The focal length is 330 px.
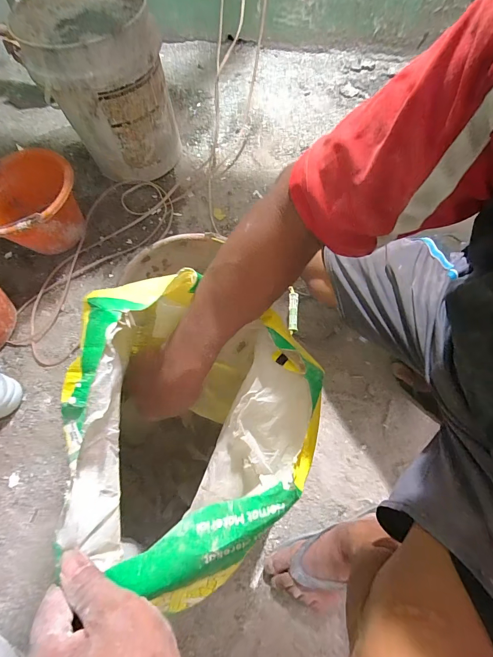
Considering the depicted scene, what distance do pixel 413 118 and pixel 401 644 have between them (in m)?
0.355

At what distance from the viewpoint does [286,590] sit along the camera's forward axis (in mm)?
585

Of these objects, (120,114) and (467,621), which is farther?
(120,114)

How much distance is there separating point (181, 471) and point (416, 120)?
0.578 meters

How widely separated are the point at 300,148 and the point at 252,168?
0.546 ft

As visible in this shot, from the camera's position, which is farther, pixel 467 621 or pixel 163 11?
pixel 163 11

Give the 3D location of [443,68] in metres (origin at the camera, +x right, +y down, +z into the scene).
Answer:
(0.109, -0.144, 0.172)

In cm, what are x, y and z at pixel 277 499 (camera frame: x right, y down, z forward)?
(2.7, 14.2, 29.2)

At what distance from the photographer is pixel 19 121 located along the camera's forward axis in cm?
108.2

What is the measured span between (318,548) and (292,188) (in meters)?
0.569

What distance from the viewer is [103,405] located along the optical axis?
0.984 feet

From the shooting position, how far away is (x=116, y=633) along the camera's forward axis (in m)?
0.217

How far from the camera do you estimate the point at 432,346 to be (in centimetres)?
45.0

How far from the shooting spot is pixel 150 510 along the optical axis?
1.849 feet

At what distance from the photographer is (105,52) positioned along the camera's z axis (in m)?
0.630

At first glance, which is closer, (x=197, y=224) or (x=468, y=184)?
(x=468, y=184)

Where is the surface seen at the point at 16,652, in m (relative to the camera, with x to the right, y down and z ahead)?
(-0.349, 0.491, 0.559)

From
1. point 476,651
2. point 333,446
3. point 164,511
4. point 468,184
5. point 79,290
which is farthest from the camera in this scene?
point 79,290

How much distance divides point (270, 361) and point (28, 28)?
2.818ft

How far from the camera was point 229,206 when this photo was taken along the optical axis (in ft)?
3.032

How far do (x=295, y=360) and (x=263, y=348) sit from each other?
0.037 metres

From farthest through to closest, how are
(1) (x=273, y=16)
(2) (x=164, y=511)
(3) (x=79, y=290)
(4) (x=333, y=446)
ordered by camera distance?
(1) (x=273, y=16) → (3) (x=79, y=290) → (4) (x=333, y=446) → (2) (x=164, y=511)

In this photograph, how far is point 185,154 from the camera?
0.999 m
